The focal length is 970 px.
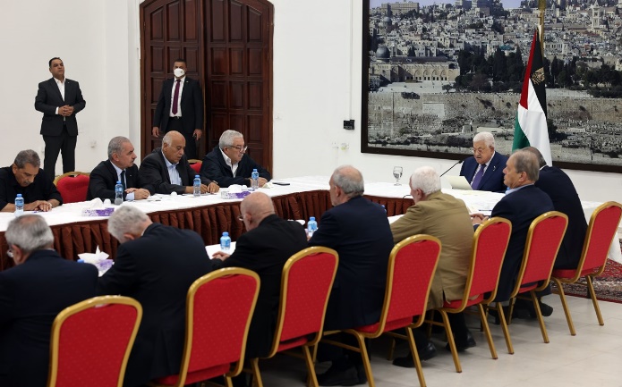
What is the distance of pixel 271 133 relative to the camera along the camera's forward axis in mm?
12445

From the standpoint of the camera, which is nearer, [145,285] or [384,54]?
[145,285]

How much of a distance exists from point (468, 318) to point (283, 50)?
20.8 ft

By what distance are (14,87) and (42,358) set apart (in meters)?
9.71

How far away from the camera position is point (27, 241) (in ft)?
12.6

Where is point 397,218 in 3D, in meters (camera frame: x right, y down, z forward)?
(0.54, 0.16, 6.04)

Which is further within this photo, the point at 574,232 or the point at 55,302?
the point at 574,232

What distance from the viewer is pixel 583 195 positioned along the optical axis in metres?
10.1

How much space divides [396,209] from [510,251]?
6.81ft

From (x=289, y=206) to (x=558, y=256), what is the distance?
234cm

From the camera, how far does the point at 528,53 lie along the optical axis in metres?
10.3

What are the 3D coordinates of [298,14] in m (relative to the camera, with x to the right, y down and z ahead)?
(-0.16, -2.23, 12.05)

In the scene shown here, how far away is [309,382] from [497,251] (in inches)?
53.7

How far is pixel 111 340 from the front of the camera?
3.79 meters

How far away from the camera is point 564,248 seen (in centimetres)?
636

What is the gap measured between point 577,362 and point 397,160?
592cm

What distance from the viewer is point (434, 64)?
11.0m

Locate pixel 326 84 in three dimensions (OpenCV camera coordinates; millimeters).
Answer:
(188, -1350, 11945)

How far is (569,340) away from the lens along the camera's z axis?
20.2 ft

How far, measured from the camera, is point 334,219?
4.96m

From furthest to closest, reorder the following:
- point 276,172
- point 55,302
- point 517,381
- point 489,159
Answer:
point 276,172, point 489,159, point 517,381, point 55,302

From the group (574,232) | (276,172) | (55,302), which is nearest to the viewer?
(55,302)

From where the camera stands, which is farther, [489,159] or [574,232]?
[489,159]
